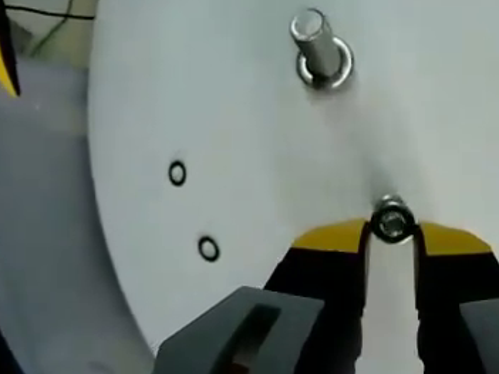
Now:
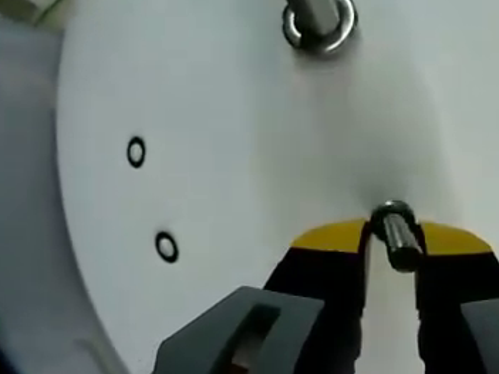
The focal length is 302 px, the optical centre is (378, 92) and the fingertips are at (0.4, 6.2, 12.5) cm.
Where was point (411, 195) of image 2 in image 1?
[407, 197]
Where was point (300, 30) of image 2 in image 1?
[311, 73]
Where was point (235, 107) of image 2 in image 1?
[260, 133]
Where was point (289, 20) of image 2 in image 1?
[301, 64]
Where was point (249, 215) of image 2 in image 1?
[277, 217]
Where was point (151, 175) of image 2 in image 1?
[192, 191]
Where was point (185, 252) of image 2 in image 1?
[225, 252]
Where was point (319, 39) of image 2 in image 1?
[326, 78]
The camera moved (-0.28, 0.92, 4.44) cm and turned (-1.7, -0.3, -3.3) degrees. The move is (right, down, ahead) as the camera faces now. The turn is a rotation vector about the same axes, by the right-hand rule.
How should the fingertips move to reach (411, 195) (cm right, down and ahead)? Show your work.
Match in image 1: (407, 197)
Lens distortion: too large to triangulate
Depth ≈ 13.5 cm
Right of the camera ≈ 1.5 cm
Down from the camera ≈ 4.8 cm
Offset = (right, down, depth) − fingertips = (1.5, 4.8, 13.5) − (0.4, 6.2, 12.5) = (1.1, -1.4, 1.0) cm
Between the fingers? maybe
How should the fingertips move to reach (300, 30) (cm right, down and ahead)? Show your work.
Match in image 1: (311, 73)
Lens distortion: small
With the camera's turn undone = (311, 73) rotated by (1.7, 0.3, 3.3) degrees = (314, 60)
Parallax in y = 60 − 30 = 30 px
Pixels from centre = 60 − 92 = -32 px
Depth = (focal length × move down − pixels from centre × move ahead) / parallax = (302 × 0.92 − (-32) × 4.44) / 30 = (277.84 − (-142.08)) / 30 = 419.92 / 30 = 14.0 cm
Right of the camera ≈ -3.8 cm
Down from the camera ≈ -3.0 cm
Offset = (right, down, depth) − fingertips = (-3.8, -3.0, 14.0) − (0.4, 6.2, 12.5) = (-4.2, -9.2, 1.5) cm
Between the fingers? no
